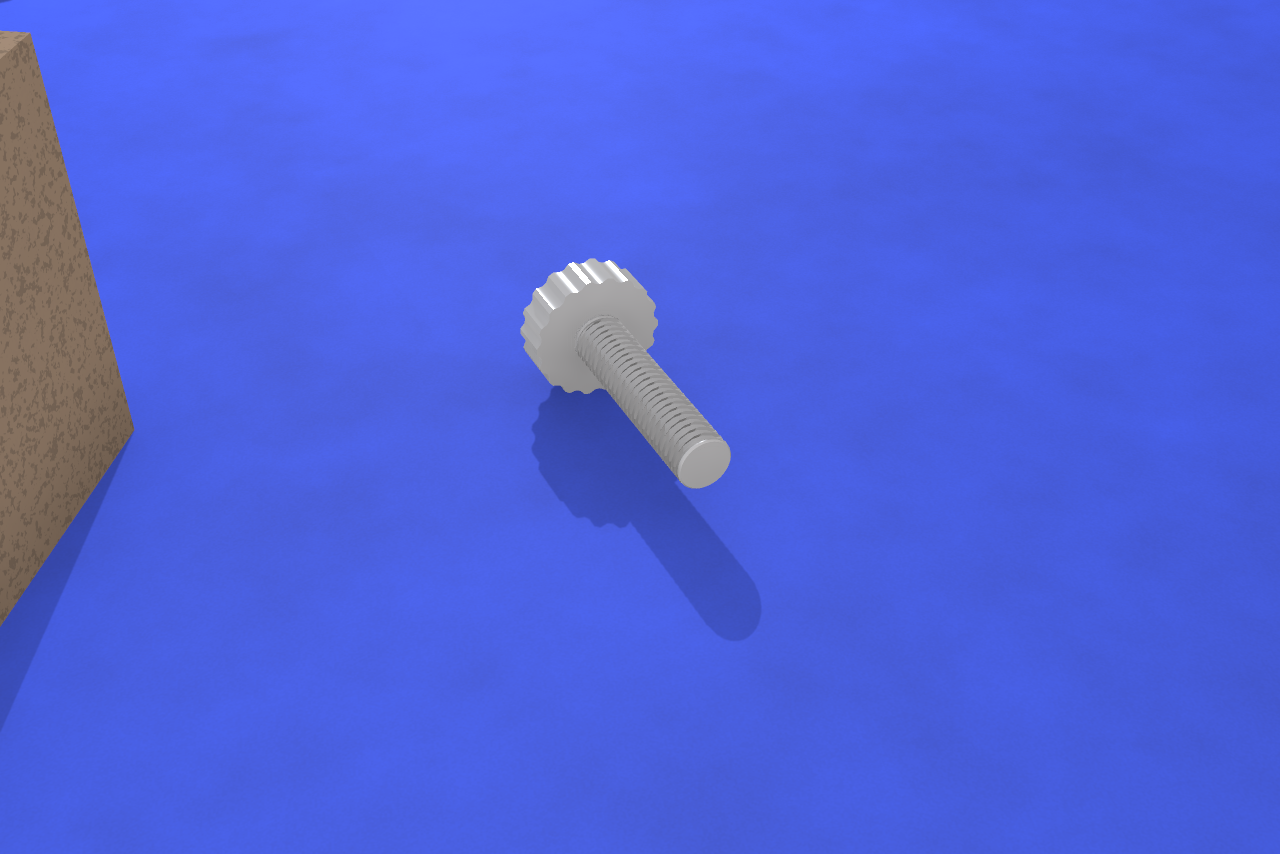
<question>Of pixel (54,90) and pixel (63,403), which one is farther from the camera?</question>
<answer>pixel (54,90)</answer>
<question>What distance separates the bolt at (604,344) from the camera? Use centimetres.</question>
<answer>43.0 cm</answer>
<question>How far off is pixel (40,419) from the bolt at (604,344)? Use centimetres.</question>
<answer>14.9 cm</answer>
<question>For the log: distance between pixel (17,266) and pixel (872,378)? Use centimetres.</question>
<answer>23.7 cm</answer>
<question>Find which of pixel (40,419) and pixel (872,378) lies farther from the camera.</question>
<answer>pixel (872,378)</answer>
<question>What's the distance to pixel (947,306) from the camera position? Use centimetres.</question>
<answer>49.0 cm</answer>
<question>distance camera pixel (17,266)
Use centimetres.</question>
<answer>37.2 cm</answer>
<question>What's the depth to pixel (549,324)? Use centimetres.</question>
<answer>43.3 cm</answer>
